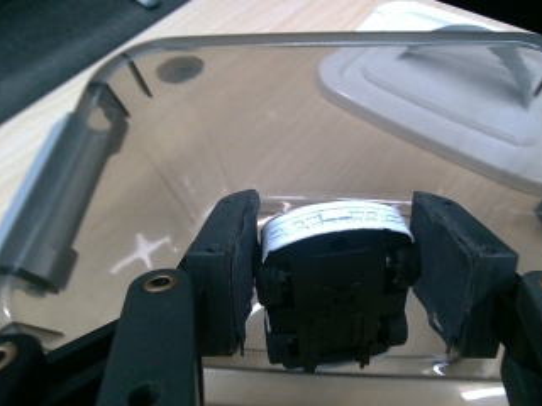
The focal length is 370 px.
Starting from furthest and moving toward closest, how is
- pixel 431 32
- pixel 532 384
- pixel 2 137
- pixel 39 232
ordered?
pixel 2 137
pixel 431 32
pixel 39 232
pixel 532 384

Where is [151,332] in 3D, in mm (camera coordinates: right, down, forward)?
(-18, 20, 59)

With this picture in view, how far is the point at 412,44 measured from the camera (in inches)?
6.92

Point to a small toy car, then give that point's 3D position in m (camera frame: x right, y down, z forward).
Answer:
(334, 286), at (0.017, 0.022, 0.097)

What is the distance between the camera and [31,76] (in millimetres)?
1462

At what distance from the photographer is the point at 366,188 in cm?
28.2

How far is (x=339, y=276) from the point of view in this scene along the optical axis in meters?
0.10

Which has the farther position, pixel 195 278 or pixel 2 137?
pixel 2 137

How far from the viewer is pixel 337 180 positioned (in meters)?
0.29

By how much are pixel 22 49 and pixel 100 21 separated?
32.2 cm

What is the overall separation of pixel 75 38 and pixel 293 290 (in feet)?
5.97

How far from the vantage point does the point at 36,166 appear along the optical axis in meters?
0.18

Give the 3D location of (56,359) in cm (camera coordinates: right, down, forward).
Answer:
(-3.6, 2.7, 6.6)

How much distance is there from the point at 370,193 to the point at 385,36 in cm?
12.8

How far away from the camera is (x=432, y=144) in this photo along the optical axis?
28.8cm

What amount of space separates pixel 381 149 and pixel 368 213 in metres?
0.22

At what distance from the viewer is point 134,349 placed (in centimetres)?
5.6

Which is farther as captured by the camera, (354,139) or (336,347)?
(354,139)
